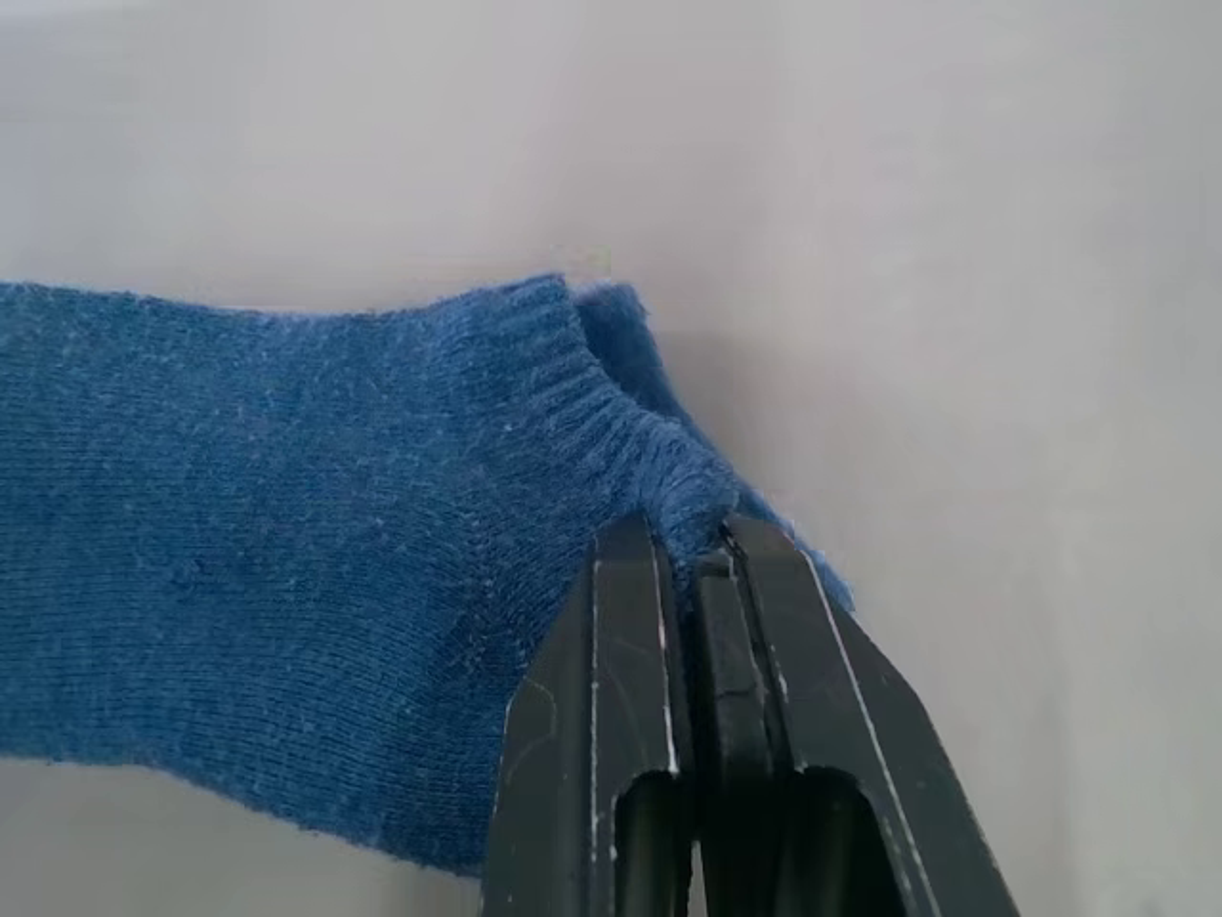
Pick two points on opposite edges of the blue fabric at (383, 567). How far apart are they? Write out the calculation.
True size ≈ 7.6 cm
Endpoints: (383, 314), (383, 849)
Apparent size = 849 - 314 = 535 px
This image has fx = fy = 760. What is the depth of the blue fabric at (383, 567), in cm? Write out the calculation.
Distance = focal length × true size / apparent size = 760 × 7.6 / 535 = 10.8 cm
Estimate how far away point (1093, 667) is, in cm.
10.9
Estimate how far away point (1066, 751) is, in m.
0.105
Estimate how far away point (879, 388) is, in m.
0.130
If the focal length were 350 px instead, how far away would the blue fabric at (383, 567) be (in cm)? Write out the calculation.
Distance = focal length × true size / apparent size = 350 × 7.6 / 535 = 5.0 cm
